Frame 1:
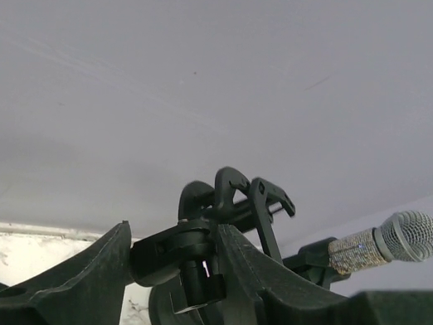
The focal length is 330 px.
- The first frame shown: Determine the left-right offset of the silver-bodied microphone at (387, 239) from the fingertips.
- right: 20.0 cm
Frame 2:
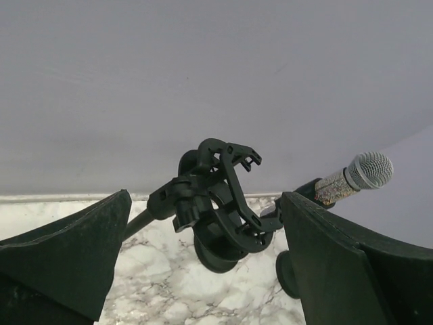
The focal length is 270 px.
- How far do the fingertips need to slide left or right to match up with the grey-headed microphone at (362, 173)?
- right: 19.3 cm
